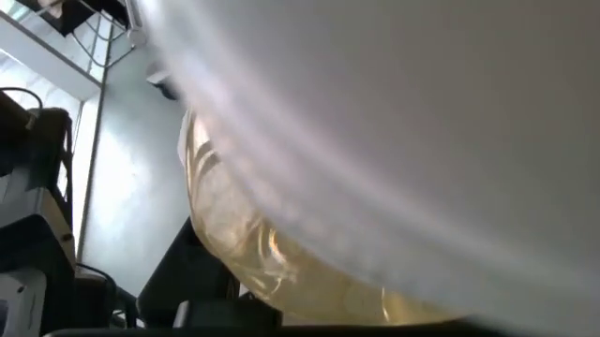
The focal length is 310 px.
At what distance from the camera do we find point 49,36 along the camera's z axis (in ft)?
8.254

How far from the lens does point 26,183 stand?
467 mm

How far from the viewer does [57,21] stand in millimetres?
2444

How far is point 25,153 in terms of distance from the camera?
50.2 cm

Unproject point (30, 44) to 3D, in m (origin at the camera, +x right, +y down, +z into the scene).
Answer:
(-1.957, -0.896, 2.224)

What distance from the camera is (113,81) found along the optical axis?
256.1 centimetres

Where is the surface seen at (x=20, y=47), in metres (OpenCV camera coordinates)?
(-2.015, -0.869, 2.208)

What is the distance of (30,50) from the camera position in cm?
224.3

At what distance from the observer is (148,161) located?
185.8 centimetres

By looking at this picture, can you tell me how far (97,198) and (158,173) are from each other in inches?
18.33

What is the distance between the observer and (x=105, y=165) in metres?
2.019

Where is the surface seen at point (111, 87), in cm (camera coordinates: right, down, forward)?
(-156.2, -66.4, 253.5)

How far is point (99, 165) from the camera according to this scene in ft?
6.704
